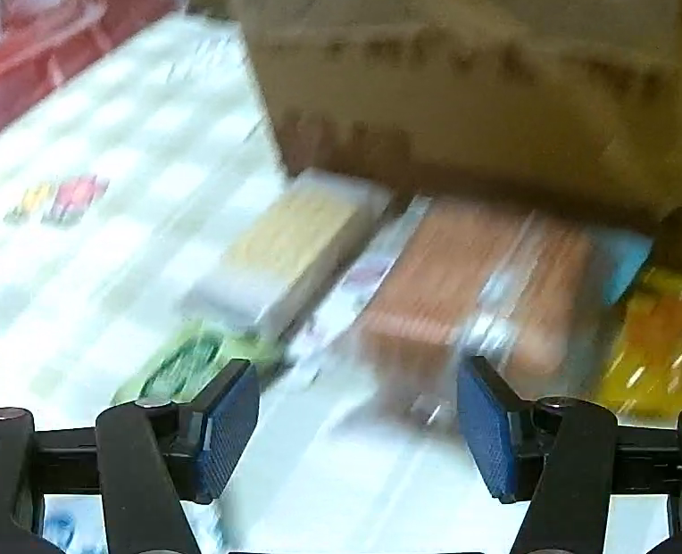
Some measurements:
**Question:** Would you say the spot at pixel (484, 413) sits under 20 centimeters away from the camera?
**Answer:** Yes

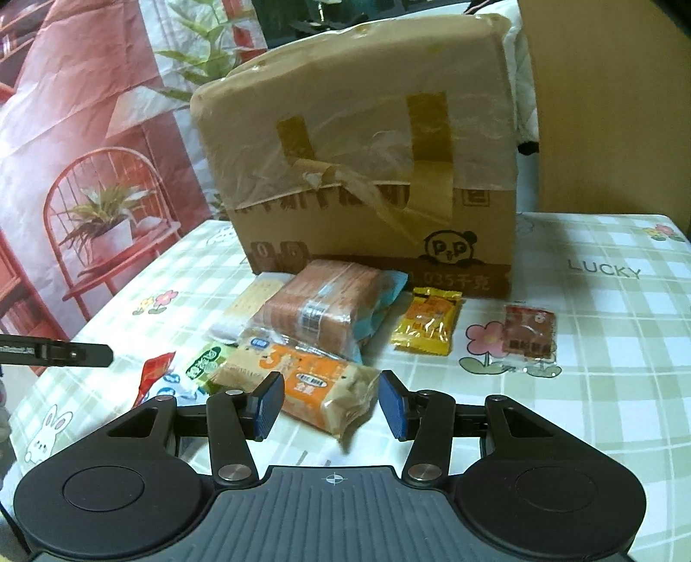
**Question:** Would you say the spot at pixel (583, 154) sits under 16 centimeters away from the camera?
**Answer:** No

